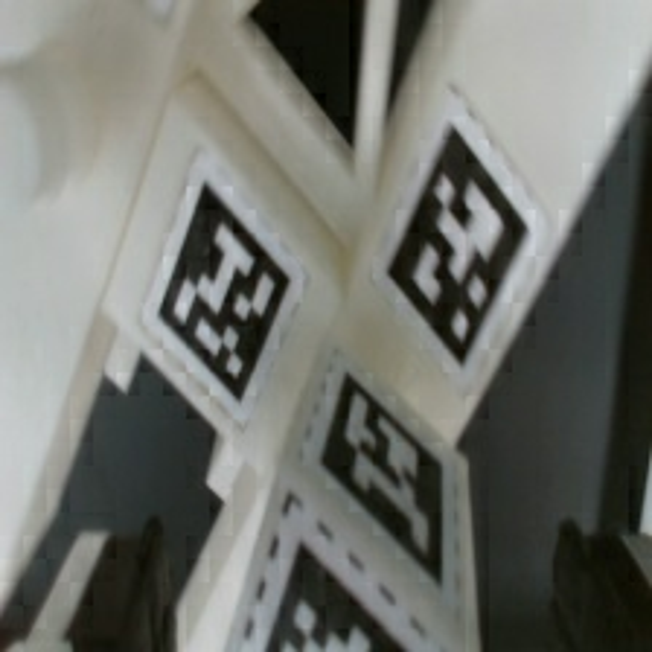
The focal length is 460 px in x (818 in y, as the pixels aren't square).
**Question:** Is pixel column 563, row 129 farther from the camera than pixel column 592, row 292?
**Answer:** no

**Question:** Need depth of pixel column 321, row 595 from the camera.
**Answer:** Depth: 6.5cm.

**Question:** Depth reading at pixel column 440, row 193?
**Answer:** 8.7cm, roughly.

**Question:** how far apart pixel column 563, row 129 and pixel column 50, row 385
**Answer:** Just about 10.5cm.

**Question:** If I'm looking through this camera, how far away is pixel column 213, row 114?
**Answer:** Looks like 8.8cm.

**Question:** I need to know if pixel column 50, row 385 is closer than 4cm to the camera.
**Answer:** no

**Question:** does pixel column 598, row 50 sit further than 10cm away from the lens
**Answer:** no

